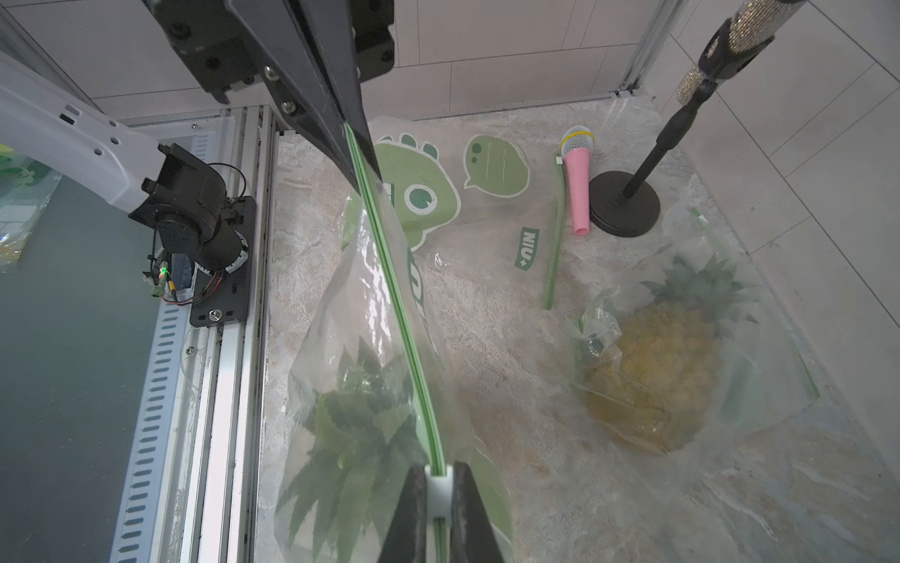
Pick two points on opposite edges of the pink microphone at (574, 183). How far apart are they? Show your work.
Real span: about 16.4 cm
Edges: (573, 229), (577, 126)
Apparent span = sqrt((577 - 573)^2 + (229 - 126)^2) = 103 px
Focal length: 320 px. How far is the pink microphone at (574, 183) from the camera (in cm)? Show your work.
Distance from the camera = focal length * real span / apparent span = 320 * 16.4 / 103 = 51.0 cm
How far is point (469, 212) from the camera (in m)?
0.471
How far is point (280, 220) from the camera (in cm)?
50.2
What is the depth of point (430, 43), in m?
0.571
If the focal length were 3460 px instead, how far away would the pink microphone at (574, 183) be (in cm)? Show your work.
Distance from the camera = focal length * real span / apparent span = 3460 * 16.4 / 103 = 550.9 cm
